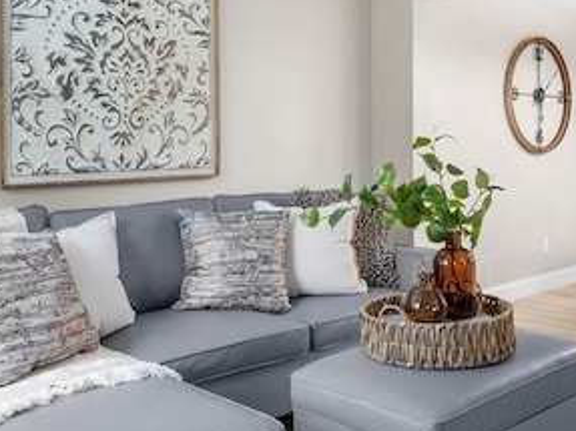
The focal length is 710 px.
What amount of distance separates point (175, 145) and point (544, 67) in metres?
3.35

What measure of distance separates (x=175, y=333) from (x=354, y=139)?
83.4 inches

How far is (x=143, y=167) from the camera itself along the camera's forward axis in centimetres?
347

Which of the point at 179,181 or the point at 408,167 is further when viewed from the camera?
the point at 408,167

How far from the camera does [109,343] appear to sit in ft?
8.59

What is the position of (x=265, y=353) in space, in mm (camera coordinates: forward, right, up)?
(2733, -72, -501)

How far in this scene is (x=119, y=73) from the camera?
3.33 m

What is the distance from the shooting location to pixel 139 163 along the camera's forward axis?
3.46 meters

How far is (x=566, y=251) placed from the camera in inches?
228

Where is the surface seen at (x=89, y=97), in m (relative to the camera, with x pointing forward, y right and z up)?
(3.27, -0.88, 0.54)

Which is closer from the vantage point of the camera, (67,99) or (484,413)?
(484,413)

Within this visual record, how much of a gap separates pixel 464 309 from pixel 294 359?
0.86 m

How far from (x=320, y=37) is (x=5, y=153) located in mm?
1888

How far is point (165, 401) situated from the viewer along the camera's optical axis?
200 cm

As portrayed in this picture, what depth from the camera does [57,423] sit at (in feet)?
6.12

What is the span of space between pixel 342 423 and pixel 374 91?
2.78 metres

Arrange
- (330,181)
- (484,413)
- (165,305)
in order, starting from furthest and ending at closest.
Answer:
(330,181) → (165,305) → (484,413)

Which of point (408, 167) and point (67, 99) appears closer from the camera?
point (67, 99)

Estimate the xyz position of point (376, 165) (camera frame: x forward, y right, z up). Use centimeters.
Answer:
(448, 56, 32)

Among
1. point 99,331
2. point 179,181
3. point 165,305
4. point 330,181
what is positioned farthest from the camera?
point 330,181

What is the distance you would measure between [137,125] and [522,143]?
123 inches

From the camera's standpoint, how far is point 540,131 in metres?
5.50

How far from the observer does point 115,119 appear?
3.35 metres
